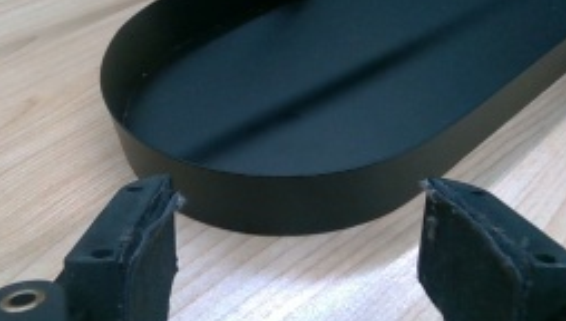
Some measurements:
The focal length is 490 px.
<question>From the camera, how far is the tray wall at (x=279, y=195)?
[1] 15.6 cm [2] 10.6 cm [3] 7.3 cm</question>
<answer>1</answer>
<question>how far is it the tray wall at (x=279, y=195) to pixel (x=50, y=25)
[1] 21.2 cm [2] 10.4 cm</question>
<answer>1</answer>
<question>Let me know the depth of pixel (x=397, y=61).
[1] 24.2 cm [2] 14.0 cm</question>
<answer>1</answer>
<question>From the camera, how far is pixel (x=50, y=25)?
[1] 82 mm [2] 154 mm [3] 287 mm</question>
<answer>3</answer>
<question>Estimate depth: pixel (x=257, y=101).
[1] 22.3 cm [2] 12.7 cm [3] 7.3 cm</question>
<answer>1</answer>
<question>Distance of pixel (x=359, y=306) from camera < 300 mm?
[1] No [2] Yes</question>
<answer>2</answer>
